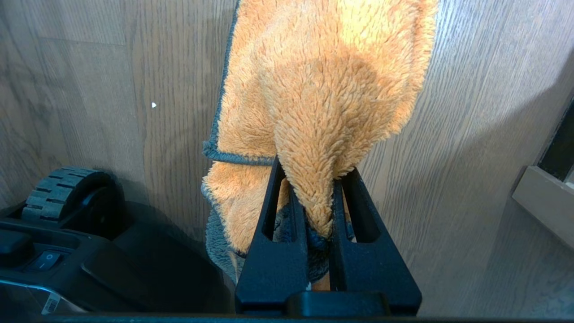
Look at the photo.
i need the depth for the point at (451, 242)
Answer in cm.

49.4

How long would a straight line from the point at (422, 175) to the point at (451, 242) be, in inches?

5.8

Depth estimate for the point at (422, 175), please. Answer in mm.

445

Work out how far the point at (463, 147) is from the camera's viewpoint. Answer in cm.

42.3

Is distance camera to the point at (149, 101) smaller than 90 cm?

yes

